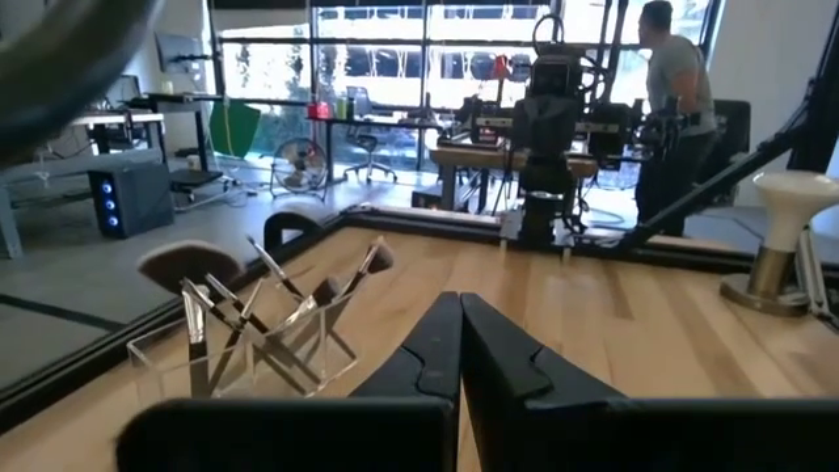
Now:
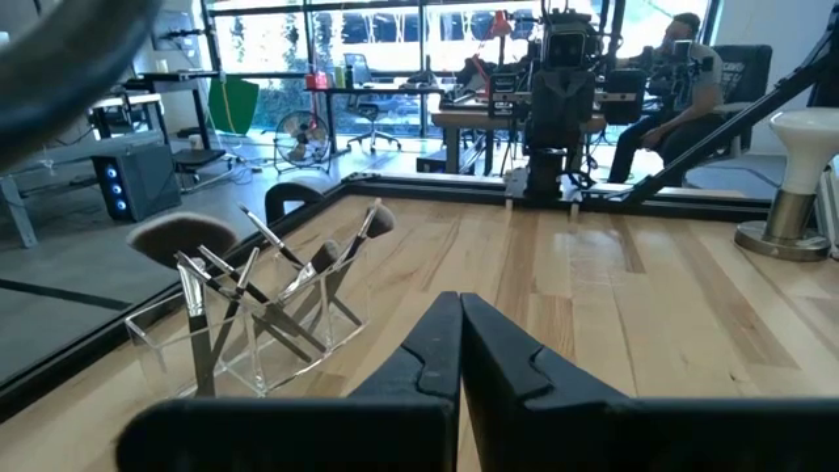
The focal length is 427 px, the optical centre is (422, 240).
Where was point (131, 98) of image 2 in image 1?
[134, 117]
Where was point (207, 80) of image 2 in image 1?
[211, 103]
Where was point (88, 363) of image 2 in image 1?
[79, 385]
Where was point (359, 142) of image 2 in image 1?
[356, 171]
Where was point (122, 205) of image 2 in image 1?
[114, 221]
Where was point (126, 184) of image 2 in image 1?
[120, 200]
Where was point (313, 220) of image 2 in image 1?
[311, 250]
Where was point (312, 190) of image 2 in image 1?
[311, 221]
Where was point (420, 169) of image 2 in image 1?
[415, 203]
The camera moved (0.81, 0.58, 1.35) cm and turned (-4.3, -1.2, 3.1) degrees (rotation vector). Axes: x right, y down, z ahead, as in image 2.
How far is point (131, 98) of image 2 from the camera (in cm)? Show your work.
In image 1: (134, 117)
Lens distortion: small
Corrected for the turn = (134, 117) rotated by (4.3, 1.2, -3.1) degrees = (133, 99)
Disparity in x = 133 - 131 = 2 px, too small to triangulate
Estimated depth ≈ 332.4 cm
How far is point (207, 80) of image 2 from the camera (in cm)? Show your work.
In image 1: (211, 103)
Lens distortion: small
Corrected for the turn = (211, 103) rotated by (4.3, 1.2, -3.1) degrees = (209, 80)
Disparity in x = 209 - 207 = 2 px, too small to triangulate
Estimated depth ≈ 412.0 cm
